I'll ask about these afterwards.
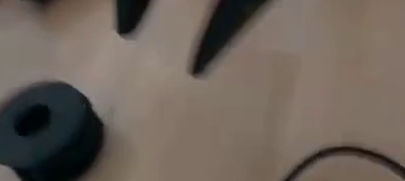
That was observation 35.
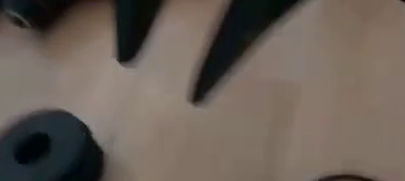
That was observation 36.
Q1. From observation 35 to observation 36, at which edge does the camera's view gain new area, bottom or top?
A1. top

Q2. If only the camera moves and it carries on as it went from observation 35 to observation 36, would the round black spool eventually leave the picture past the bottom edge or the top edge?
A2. the bottom edge

